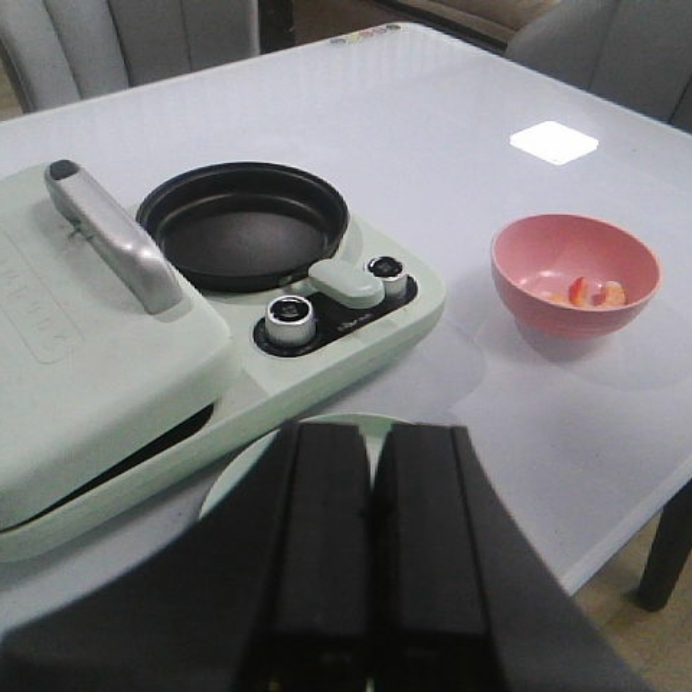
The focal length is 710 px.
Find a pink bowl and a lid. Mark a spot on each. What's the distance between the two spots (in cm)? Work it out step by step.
Pink bowl: pixel (545, 251), depth ≈ 63.5 cm
Lid: pixel (49, 375), depth ≈ 38.7 cm
Offset in the image plane ≈ 34.0 cm
Depth offset = 63.5 − 38.7 = 24.8 cm
Distance = √(offset in the image plane² + depth offset²) = √(34.0² + 24.8²) = 42.1 cm
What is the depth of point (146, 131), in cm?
84.2
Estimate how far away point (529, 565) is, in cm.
7.9
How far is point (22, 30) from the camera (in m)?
1.118
